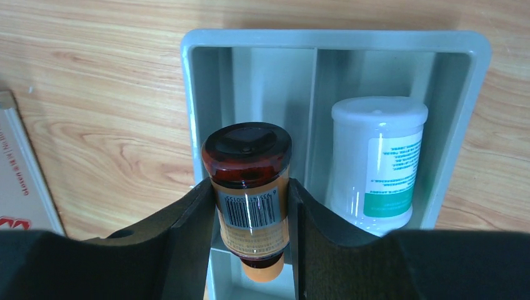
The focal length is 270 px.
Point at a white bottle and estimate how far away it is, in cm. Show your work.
Pixel: (378, 122)
Opposite edges: (333, 163), (416, 167)
Apparent span = √((416 - 333)² + (167 - 163)²) = 83 px
Actual span ≈ 4.2 cm
Distance from the camera = focal length · actual span / apparent span = 270 · 4.2 / 83 = 13.7 cm
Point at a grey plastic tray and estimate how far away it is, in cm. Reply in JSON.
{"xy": [271, 76], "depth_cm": 17.1}
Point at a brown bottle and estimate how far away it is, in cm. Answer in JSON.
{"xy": [247, 148], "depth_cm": 13.0}
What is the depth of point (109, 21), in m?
0.185
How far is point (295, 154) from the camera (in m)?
0.189
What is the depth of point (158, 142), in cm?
21.6
